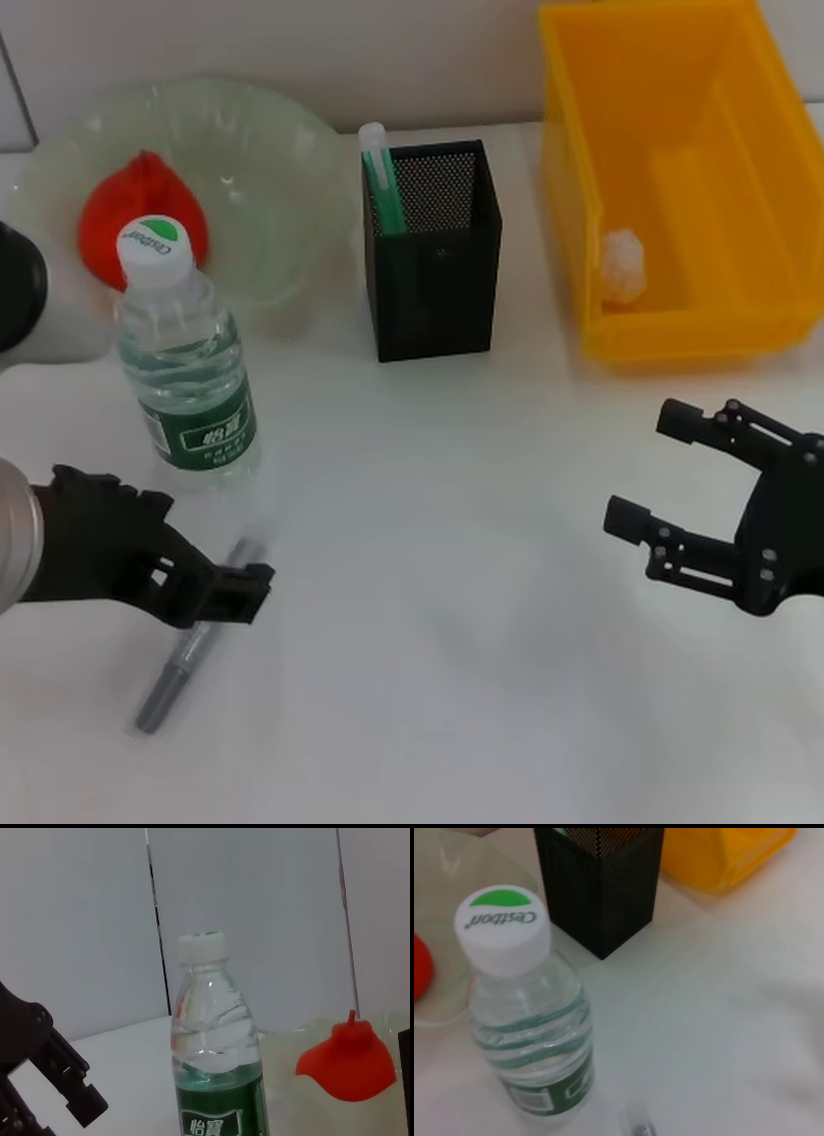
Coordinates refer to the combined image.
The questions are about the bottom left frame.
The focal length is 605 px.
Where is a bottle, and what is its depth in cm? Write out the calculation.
Pixel: (216, 1055)
Edges: (170, 1046), (256, 1036)
Size in pixels = sqrt((256 - 170)^2 + (1046 - 1036)^2) = 87 px
True size ≈ 5.8 cm
Distance = focal length * true size / size in pixels = 605 * 5.8 / 87 = 40.3 cm
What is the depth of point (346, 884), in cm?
68.0
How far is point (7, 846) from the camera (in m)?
0.87
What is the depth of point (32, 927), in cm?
88.8
